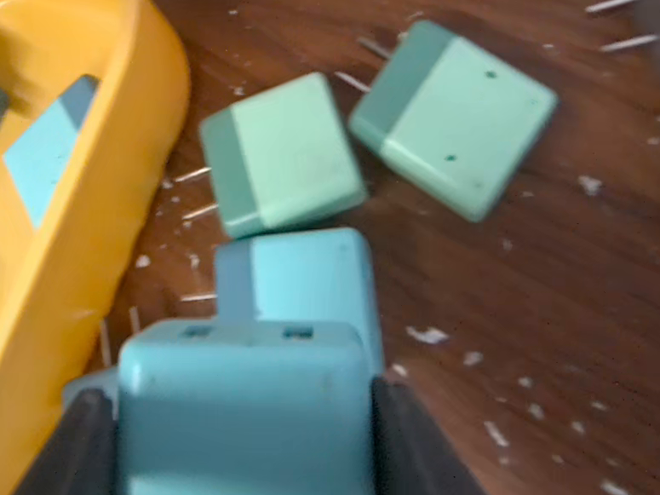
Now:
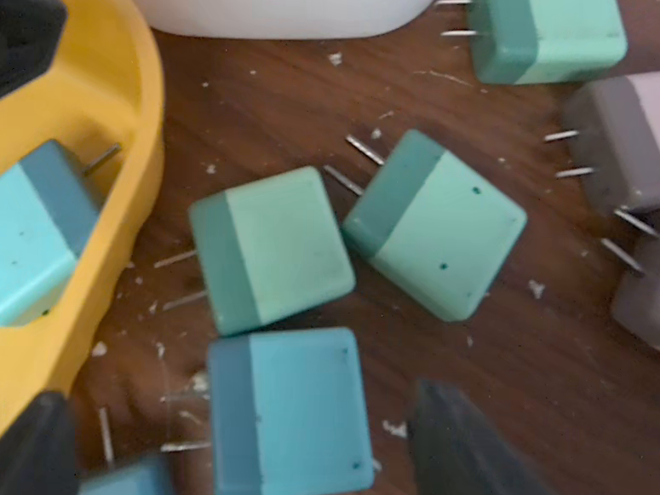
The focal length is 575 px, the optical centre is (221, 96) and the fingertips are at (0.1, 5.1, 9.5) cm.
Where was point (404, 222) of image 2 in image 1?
[408, 115]
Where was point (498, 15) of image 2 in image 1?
out of view
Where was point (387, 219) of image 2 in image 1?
[389, 114]
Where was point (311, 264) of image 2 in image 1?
[310, 165]
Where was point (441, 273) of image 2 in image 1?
[448, 165]
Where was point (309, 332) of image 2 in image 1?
[312, 233]
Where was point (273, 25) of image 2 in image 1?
out of view
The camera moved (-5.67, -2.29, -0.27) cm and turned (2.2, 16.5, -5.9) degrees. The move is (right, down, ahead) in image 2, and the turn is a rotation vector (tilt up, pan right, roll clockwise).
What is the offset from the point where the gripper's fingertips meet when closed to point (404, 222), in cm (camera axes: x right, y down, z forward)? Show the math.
In image 1: (408, 115)
Lens distortion: small
With the camera's turn undone = (408, 115) rotated by (-2.2, -16.5, 5.9) degrees = (233, 146)
Shift in x = 233 - 404 = -171 px
Pixels from centre = 233 - 221 = 12 px
Depth = (focal length * move right - pixels from centre * move ahead) / shift = (575 * (-5.67) - 12 * (-0.27)) / (-171) = (-3260.25 - (-3.24)) / (-171) = -3257.01 / (-171) = 19.0 cm
Right of the camera: about 6.1 cm
Down from the camera: about 3.9 cm
Offset = (right, down, depth) - fingertips = (6.1, 3.9, 19.0) - (0.1, 5.1, 9.5) = (6.0, -1.2, 9.5) cm
Between the fingers? no
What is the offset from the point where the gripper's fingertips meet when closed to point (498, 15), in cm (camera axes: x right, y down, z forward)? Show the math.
In image 1: out of view, so can't triangulate
Depth: about 21.9 cm
Right of the camera: about 10.5 cm
Down from the camera: about -2.9 cm
Offset = (right, down, depth) - fingertips = (10.5, -2.9, 21.9) - (0.1, 5.1, 9.5) = (10.4, -8.0, 12.4) cm
Between the fingers? no
